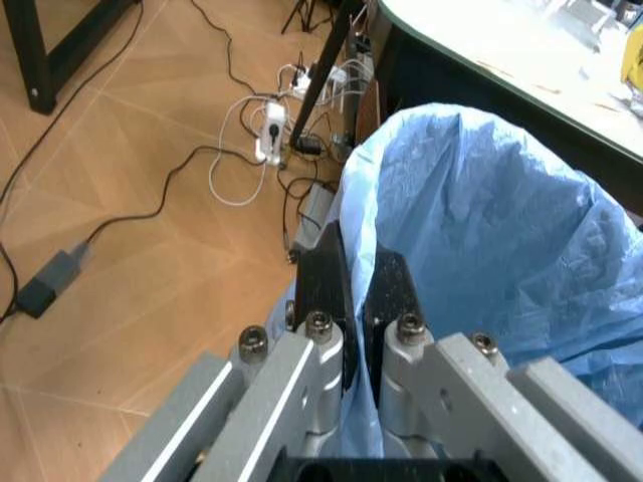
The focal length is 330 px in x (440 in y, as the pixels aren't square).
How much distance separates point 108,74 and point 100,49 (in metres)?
0.120

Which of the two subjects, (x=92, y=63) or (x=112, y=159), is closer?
(x=112, y=159)

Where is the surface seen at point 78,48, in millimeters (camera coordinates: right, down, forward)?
(-840, -498, 1110)

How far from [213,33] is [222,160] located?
67.6cm

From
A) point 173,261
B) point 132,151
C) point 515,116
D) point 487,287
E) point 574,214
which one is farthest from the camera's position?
point 132,151

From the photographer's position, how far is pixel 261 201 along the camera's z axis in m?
1.154

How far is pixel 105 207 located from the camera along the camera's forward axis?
3.037ft

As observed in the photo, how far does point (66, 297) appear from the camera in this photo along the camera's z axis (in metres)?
0.776

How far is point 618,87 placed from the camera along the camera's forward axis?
0.354 metres

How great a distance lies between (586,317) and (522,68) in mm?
152

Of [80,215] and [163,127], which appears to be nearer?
[80,215]

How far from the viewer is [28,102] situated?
3.287 feet

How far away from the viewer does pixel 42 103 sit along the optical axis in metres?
0.979

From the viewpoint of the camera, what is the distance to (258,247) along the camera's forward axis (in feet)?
3.456

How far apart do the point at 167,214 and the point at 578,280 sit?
1011mm

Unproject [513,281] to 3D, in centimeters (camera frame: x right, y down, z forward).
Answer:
(13.9, 2.2, 23.2)

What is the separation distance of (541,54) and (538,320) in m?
0.188

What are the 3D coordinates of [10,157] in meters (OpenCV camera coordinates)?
(-0.870, -0.174, 0.896)

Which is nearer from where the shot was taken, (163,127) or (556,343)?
(556,343)

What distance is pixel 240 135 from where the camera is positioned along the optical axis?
1283 mm

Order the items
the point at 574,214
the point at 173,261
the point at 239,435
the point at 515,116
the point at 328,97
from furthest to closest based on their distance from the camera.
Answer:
the point at 328,97 → the point at 173,261 → the point at 515,116 → the point at 574,214 → the point at 239,435

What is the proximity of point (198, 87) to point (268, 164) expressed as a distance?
1.310ft

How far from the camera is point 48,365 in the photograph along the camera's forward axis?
0.700 meters
